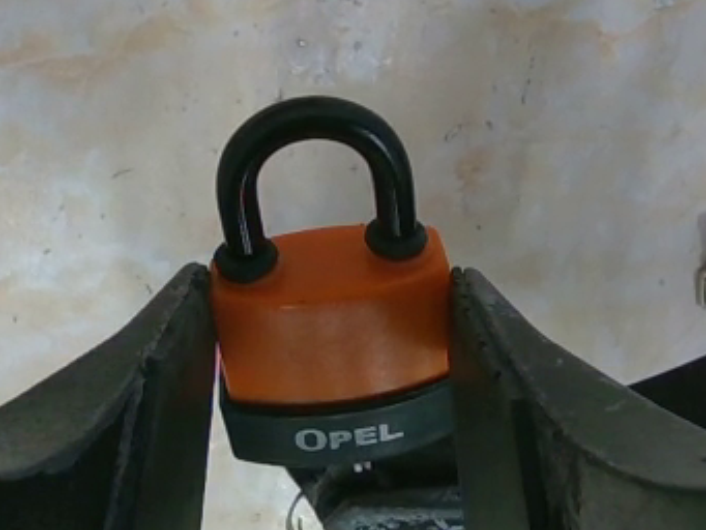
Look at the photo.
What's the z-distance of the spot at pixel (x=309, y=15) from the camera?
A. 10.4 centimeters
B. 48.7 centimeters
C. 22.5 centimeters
C
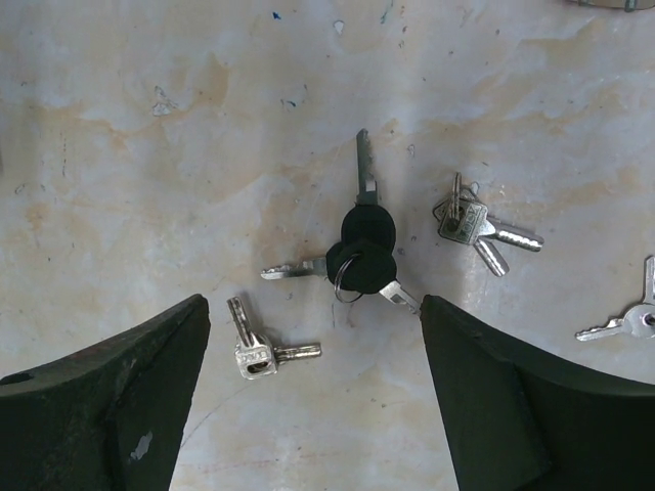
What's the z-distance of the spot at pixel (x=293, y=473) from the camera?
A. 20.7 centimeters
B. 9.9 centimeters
A
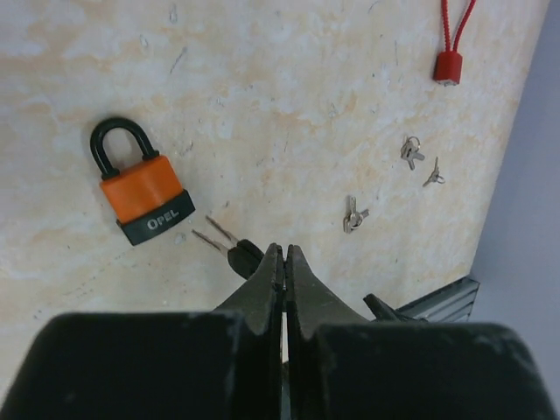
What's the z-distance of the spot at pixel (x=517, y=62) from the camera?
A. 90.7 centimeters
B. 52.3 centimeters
B
